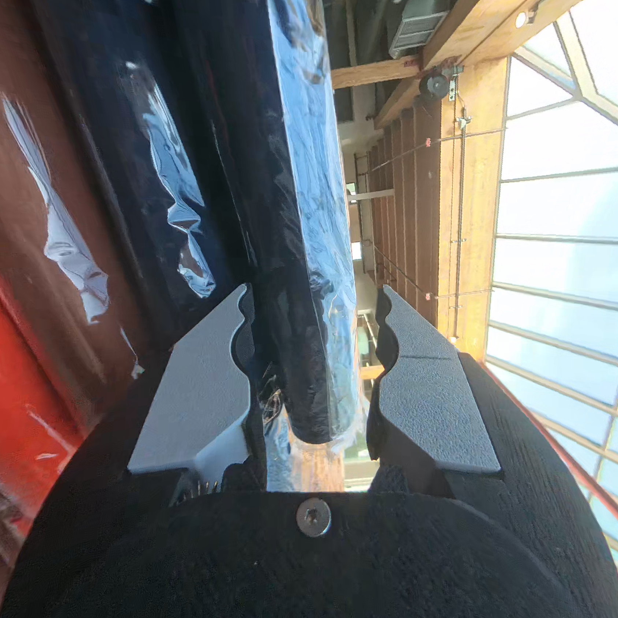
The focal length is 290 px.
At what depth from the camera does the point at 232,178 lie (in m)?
0.13

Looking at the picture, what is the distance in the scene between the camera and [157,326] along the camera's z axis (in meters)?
0.14

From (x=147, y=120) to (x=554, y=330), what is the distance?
19.743ft

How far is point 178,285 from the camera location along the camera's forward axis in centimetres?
12.6

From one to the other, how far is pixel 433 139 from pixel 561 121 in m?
1.58

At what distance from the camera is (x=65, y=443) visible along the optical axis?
13.2cm

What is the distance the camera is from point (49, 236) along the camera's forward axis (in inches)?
4.38

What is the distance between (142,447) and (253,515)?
0.03 meters

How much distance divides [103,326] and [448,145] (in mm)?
5377

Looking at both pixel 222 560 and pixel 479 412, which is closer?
pixel 222 560

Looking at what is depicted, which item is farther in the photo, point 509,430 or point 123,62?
point 123,62

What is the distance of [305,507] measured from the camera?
52 mm

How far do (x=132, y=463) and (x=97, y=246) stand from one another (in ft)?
0.31

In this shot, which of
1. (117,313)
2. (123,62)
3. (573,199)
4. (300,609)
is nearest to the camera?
(300,609)

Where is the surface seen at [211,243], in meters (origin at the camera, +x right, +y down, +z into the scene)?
(-0.043, -0.029, 0.133)

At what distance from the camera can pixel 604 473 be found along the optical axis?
4.50 meters

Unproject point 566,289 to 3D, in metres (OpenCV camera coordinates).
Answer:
(3.855, -0.276, 4.282)

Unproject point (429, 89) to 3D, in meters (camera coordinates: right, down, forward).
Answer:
(1.637, -2.943, 3.970)

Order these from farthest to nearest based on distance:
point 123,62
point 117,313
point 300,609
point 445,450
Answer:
point 117,313 > point 123,62 > point 445,450 > point 300,609

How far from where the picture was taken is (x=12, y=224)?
106 mm

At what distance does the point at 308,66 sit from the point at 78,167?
100 mm

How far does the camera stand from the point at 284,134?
120 mm

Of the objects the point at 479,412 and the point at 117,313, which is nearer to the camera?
the point at 479,412
